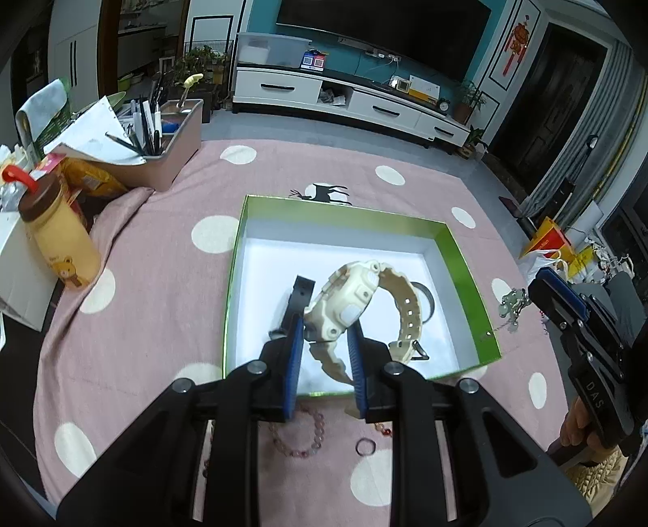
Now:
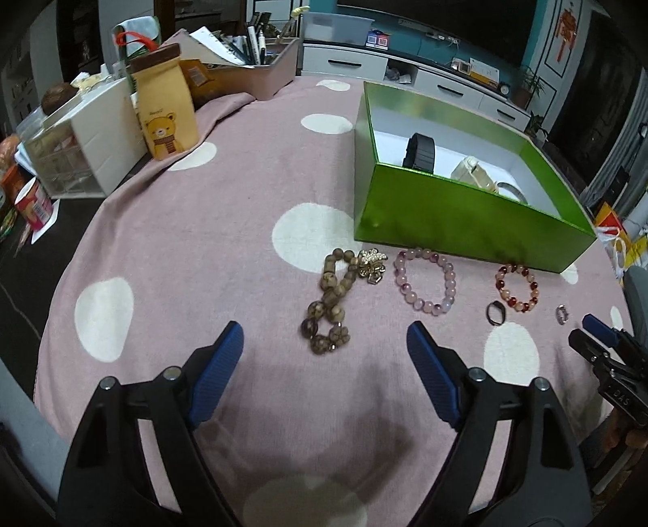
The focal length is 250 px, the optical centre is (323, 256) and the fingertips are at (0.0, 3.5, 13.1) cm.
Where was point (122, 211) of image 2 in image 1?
[56, 357]
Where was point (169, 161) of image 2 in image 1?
[78, 300]
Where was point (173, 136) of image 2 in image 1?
[76, 274]
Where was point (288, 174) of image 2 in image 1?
[175, 325]
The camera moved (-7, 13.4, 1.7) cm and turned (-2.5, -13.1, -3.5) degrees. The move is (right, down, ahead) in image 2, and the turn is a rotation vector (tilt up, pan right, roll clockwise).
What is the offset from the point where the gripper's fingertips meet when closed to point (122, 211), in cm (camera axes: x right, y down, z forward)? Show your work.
In image 1: (56, 357)
Lens distortion: too large to triangulate
Depth by eye: about 18.5 cm
Right of the camera: about -20.0 cm
Down from the camera: about -4.5 cm
From the fingertips = (right, down, depth) - fingertips = (-20.0, -4.5, 18.5) - (0.0, 3.5, 13.1) = (-20.0, -8.0, 5.4) cm
Between the fingers? no
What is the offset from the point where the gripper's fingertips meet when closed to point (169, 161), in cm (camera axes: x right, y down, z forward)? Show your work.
In image 1: (78, 300)
Lens distortion: too large to triangulate
Depth by eye: about 22.8 cm
Right of the camera: about -17.5 cm
Down from the camera: about -10.8 cm
From the fingertips = (right, down, depth) - fingertips = (-17.5, -10.8, 22.8) - (0.0, 3.5, 13.1) = (-17.5, -14.3, 9.7) cm
Between the fingers? no
